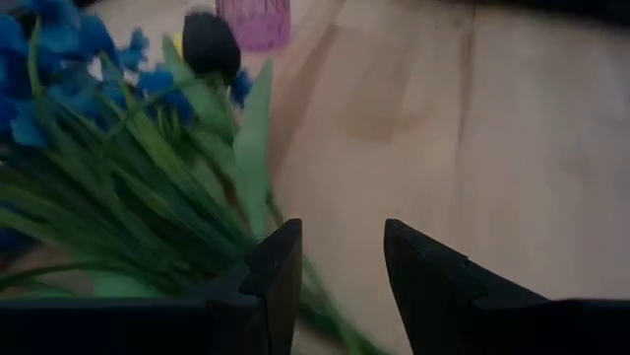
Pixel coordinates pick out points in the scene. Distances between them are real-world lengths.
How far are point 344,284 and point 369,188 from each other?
0.065 metres

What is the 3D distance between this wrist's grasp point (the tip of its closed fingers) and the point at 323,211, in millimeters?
83

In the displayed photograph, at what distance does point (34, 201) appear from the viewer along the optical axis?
0.159 m

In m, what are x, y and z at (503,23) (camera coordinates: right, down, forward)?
(0.202, -0.170, 0.342)

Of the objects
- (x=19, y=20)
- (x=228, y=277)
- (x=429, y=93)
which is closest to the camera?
(x=228, y=277)

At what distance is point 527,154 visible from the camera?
0.740ft

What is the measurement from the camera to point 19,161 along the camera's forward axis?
16.1cm

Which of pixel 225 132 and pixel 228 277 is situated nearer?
pixel 228 277

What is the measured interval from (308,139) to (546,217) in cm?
16.0

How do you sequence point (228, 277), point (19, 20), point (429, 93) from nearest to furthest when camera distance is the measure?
point (228, 277), point (19, 20), point (429, 93)

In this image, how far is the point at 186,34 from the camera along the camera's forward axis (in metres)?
0.189

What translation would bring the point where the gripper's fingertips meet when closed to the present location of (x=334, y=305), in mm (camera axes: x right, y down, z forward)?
(-2, 43, 49)

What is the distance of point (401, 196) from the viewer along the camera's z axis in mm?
200

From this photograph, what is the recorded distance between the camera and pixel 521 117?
0.249m

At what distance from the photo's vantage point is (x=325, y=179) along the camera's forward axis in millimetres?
207

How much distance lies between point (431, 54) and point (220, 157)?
0.750ft

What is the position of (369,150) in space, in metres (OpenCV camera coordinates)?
(0.037, -0.021, 0.224)

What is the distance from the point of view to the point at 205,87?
0.614 feet

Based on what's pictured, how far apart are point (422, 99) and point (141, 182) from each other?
0.698 ft

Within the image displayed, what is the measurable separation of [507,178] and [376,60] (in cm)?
15.2

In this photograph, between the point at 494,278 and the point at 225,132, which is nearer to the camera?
the point at 494,278

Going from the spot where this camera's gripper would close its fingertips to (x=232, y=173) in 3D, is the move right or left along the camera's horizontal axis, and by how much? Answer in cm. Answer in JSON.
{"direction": "left", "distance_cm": 5.6}

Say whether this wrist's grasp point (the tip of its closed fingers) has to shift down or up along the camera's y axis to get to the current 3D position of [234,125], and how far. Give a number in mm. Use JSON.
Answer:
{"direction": "up", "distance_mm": 50}

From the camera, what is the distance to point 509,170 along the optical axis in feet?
0.709

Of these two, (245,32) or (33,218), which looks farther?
(245,32)

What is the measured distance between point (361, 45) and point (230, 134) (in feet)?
0.606

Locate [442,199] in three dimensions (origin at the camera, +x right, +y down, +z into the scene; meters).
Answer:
(0.079, 0.012, 0.200)
